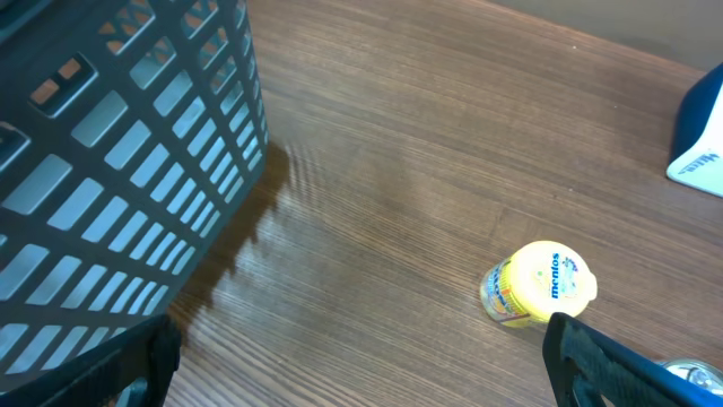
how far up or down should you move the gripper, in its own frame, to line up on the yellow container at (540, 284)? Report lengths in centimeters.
down by 8.9 centimeters
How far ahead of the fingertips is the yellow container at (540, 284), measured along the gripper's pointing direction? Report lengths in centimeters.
13.2 centimeters
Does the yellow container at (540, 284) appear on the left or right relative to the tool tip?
right
